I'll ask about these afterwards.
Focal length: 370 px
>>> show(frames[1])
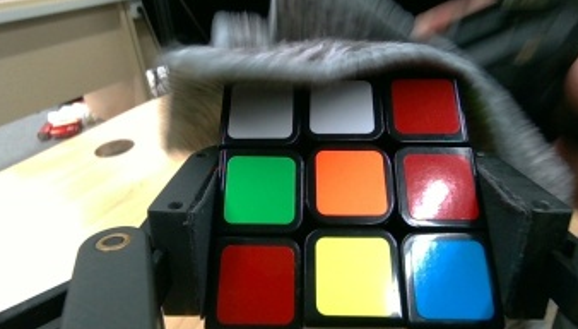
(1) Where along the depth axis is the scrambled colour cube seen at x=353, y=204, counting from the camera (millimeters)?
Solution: 86
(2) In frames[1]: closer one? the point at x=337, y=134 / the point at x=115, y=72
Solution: point at x=337, y=134
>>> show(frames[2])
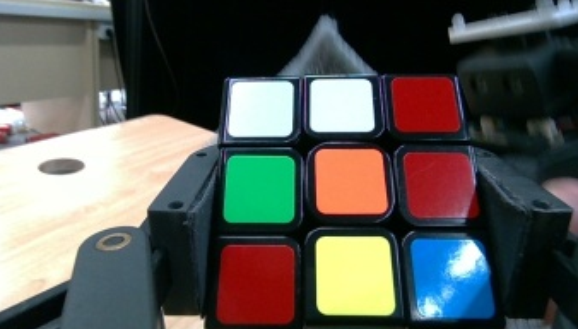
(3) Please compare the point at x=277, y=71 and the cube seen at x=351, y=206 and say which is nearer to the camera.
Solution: cube seen at x=351, y=206
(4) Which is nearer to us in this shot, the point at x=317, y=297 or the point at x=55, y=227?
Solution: point at x=317, y=297
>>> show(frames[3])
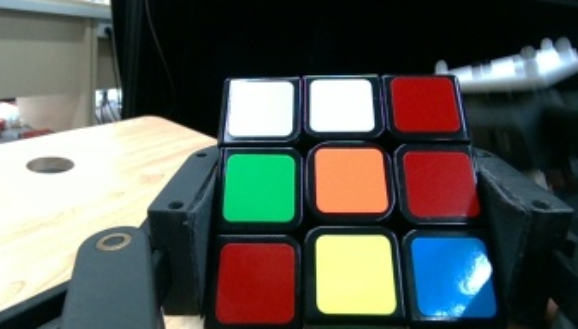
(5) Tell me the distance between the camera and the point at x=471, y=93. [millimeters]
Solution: 170
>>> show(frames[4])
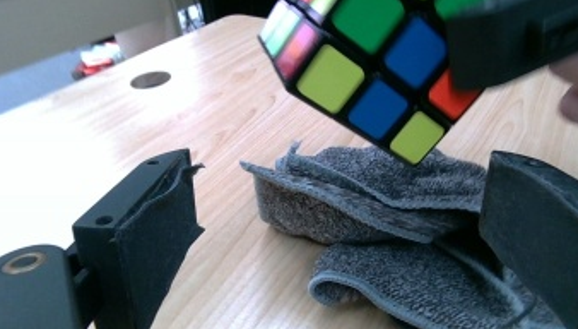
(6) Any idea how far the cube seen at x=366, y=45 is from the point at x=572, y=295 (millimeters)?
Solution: 73
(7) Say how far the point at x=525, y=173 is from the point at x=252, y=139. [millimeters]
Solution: 278
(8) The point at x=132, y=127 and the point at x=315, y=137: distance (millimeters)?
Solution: 185
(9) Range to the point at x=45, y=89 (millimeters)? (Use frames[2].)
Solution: 1638
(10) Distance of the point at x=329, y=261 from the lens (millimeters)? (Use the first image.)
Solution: 82
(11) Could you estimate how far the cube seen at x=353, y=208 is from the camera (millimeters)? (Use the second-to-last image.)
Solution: 87
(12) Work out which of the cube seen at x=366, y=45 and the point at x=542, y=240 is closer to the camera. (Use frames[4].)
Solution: point at x=542, y=240
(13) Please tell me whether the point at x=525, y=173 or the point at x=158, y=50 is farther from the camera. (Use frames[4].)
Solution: point at x=158, y=50
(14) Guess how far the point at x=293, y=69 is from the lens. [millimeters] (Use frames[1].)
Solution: 96
